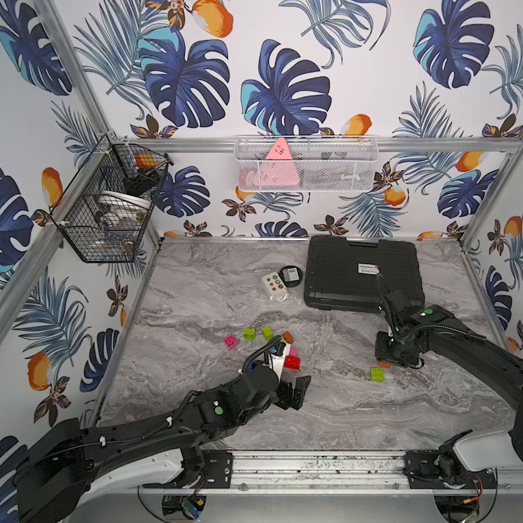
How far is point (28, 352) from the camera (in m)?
0.67
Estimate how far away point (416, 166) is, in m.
1.04
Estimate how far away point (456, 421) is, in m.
0.84
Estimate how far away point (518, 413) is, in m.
0.45
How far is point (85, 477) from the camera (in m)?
0.42
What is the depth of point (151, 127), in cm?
93.3
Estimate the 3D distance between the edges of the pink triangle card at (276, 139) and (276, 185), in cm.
12.4
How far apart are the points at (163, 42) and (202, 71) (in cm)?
9.9
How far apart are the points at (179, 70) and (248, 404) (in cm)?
81.0
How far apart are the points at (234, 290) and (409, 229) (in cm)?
70.4
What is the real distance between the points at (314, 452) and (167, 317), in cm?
59.2
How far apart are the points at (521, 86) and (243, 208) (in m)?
0.88
